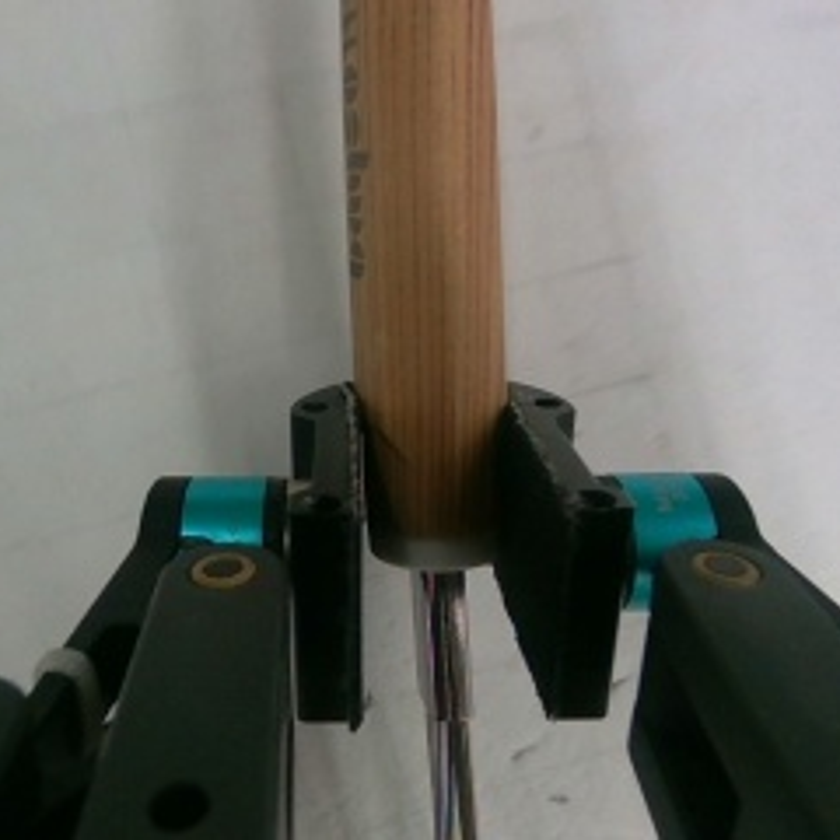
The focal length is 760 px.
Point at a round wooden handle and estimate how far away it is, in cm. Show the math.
Position in the image: (414, 43)
Endpoints: (354, 285), (501, 280)
Size in pixels = √((501 − 354)² + (285 − 280)²) = 147 px
Real size ≈ 1.7 cm
Depth = focal length × real size ÷ size in pixels = 760 × 1.7 ÷ 147 = 8.8 cm
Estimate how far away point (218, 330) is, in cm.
11.1
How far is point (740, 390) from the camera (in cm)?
12.0
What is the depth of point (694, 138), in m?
0.12
